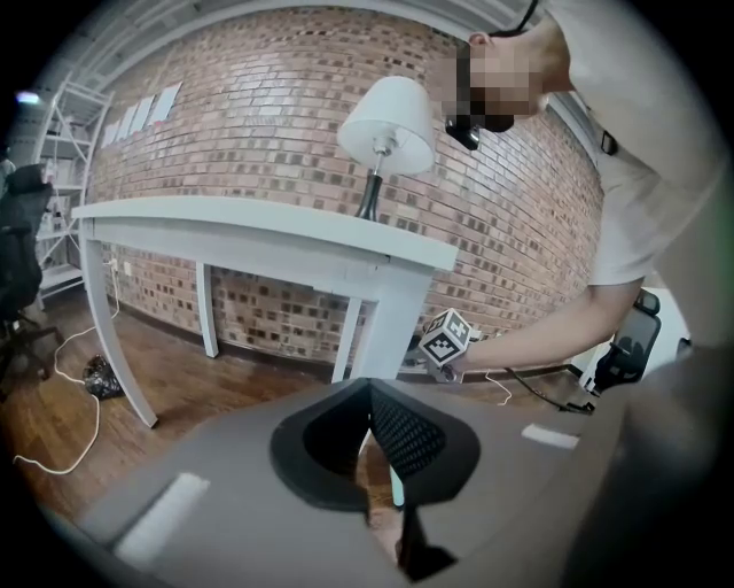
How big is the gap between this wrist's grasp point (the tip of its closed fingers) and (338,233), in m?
0.108

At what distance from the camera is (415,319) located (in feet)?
0.626

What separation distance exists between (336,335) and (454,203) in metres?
0.882

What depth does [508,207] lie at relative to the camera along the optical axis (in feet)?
2.494

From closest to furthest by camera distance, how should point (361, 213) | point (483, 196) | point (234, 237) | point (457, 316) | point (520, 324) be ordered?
point (234, 237)
point (457, 316)
point (361, 213)
point (483, 196)
point (520, 324)

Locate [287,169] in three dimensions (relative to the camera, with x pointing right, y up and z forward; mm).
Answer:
(-343, 532, 613)

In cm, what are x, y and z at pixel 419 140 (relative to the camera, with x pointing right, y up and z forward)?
(9.3, 27.2, 24.3)

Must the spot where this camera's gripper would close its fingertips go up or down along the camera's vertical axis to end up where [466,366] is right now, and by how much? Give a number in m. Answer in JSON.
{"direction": "down", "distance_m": 0.090}

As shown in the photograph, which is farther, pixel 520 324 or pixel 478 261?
pixel 520 324

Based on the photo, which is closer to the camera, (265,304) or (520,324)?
(265,304)

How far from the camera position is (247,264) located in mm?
162

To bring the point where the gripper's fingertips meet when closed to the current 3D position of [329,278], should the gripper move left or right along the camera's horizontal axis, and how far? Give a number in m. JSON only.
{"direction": "left", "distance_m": 0.046}

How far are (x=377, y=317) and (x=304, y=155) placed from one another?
2.605ft

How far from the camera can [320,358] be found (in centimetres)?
89.4

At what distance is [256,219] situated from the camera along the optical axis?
12.3cm

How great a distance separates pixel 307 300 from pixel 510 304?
1238mm

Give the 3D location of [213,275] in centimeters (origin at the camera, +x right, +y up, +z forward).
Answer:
(-76.4, 8.9, 69.5)

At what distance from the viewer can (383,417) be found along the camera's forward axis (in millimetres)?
88

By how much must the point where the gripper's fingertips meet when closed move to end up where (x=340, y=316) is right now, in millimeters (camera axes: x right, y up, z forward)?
(-140, -61, 723)

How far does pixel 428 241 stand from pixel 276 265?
148mm

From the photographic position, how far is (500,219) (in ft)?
2.552

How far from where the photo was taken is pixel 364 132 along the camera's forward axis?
0.891 ft

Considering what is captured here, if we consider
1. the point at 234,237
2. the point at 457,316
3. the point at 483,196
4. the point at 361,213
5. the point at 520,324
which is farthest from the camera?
the point at 520,324

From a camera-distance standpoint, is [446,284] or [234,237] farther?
[446,284]

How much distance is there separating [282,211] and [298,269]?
2.39 inches

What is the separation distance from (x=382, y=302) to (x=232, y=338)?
1.013m

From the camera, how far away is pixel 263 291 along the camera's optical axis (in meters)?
0.752
